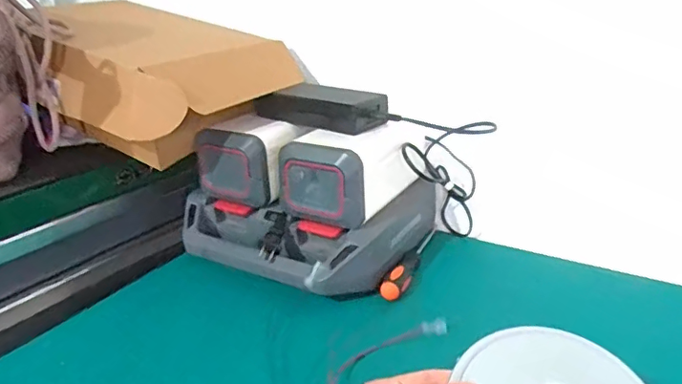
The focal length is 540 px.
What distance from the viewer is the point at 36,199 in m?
0.614

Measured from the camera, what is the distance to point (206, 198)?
27.96 inches

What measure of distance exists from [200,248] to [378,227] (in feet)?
0.754

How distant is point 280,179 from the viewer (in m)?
0.635

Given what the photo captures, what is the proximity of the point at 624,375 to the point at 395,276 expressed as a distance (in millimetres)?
311

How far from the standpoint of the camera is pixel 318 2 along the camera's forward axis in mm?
1587

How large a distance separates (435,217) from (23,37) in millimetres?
561

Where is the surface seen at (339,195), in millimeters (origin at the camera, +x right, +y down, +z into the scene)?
(-2, 4, 590)

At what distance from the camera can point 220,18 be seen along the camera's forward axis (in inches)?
58.89

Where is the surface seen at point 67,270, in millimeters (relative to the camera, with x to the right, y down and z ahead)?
(-345, 99, 676)

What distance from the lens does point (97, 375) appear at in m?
0.601

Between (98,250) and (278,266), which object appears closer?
(278,266)

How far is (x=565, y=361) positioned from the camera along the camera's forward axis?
0.327 meters

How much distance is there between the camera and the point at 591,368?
0.325m

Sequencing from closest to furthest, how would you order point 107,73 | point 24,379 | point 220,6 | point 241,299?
point 24,379 < point 107,73 < point 241,299 < point 220,6

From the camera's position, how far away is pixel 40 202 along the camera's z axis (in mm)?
620

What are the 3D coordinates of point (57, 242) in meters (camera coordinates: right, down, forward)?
(-0.348, 0.062, 0.658)

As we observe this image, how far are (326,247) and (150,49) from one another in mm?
347

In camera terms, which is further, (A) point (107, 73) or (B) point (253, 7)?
(B) point (253, 7)

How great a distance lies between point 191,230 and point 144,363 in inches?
6.61

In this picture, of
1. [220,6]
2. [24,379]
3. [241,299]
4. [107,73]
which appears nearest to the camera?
[24,379]

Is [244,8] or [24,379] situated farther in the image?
[244,8]

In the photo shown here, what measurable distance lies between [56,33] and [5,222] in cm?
22.7
